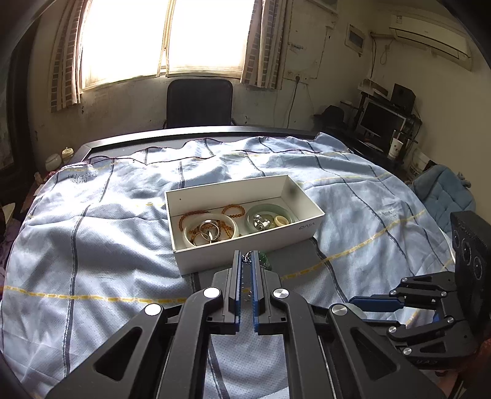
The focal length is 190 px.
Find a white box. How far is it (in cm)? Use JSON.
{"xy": [280, 190], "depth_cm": 30.5}
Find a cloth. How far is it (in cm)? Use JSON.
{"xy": [91, 257], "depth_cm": 16.7}
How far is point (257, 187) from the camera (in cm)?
28.2
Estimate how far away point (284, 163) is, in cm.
42.9
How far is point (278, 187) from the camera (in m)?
0.299
